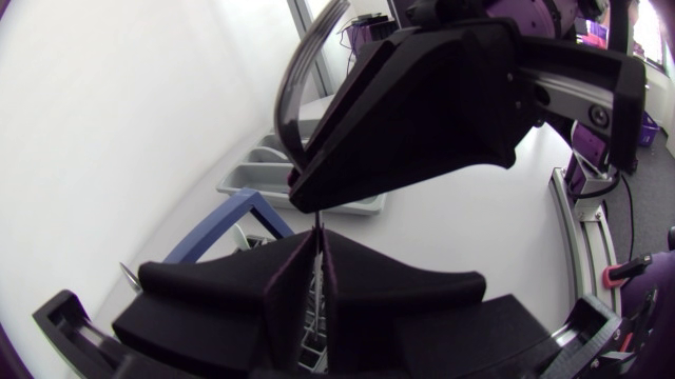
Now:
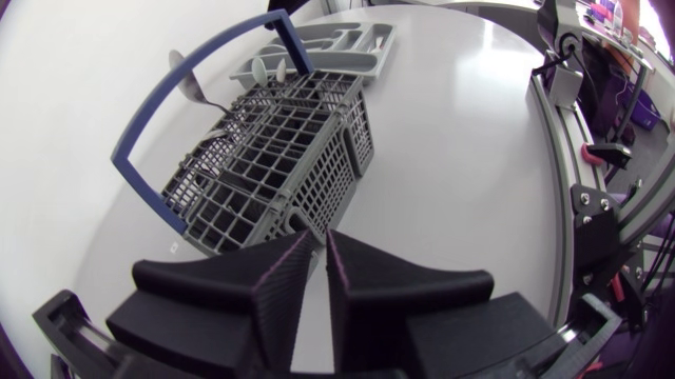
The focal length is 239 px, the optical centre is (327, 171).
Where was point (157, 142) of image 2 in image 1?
[146, 244]
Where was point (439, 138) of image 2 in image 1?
hidden
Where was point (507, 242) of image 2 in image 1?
out of view
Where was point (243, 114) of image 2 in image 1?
hidden
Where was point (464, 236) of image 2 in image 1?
out of view
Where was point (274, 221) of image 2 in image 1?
out of view
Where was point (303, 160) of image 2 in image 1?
out of view
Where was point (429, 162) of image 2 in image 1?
hidden
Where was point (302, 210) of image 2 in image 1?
out of view
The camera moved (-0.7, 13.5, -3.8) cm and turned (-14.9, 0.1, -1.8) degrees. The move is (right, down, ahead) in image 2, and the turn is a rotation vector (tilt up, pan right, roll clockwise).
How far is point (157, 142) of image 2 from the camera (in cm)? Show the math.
Match in image 1: (146, 244)
Lens distortion: too large to triangulate
Depth ~ 56.9 cm
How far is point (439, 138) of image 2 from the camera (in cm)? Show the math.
Match in image 1: hidden, so can't triangulate
Depth ~ 30.8 cm
